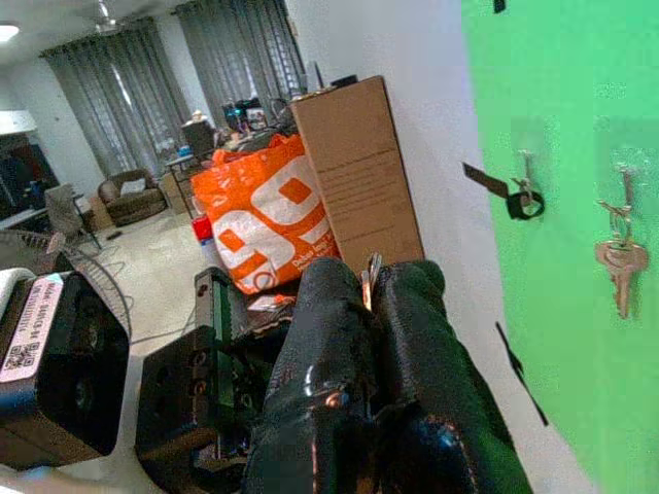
Query: Would you say pixel (245, 183) or pixel (634, 266) is farther from the camera?
Result: pixel (245, 183)
Query: Of pixel (397, 155) and pixel (72, 395), which one is farther from the camera?
Result: pixel (397, 155)
Query: camera distance: pixel (575, 69) less than pixel (306, 160)? Answer yes or no.
Result: yes
